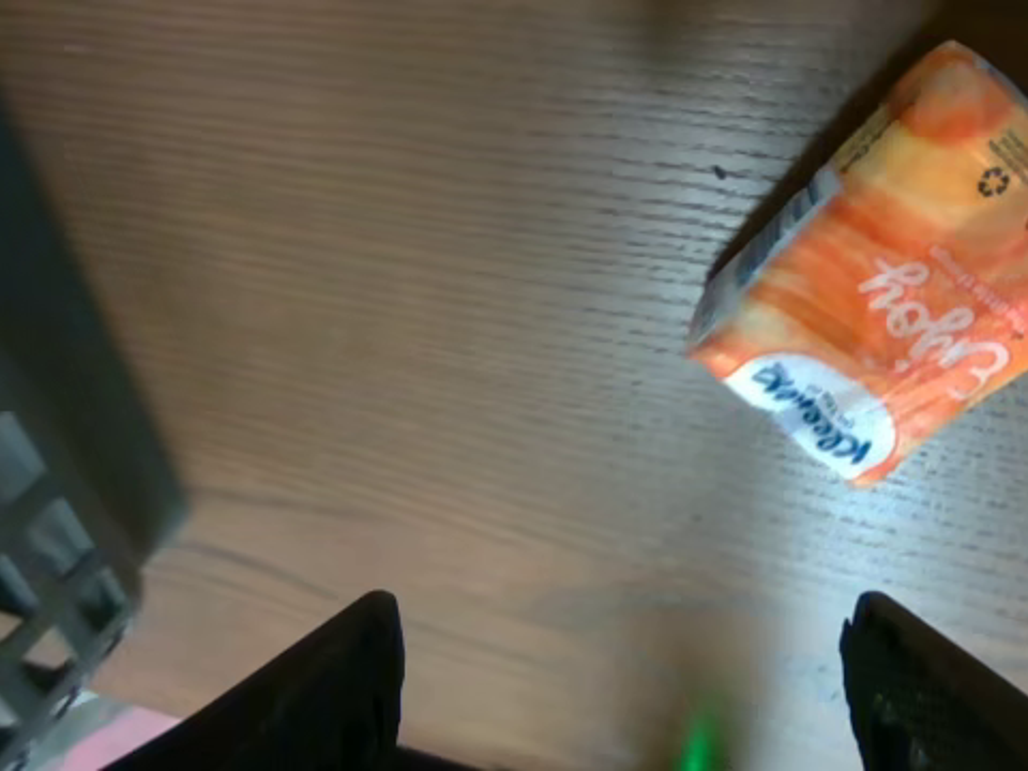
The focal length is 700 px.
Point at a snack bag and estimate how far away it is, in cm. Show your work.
Location: (962, 249)
Edge pixels: (814, 178), (1018, 374)
Span in the image = √((1018 − 814)² + (374 − 178)²) = 283 px
Physical span ≈ 5.0 cm
Distance = focal length × physical span / span in the image = 700 × 5.0 / 283 = 12.4 cm
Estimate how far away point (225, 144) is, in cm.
17.8
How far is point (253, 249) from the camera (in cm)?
19.7
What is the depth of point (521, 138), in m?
0.156
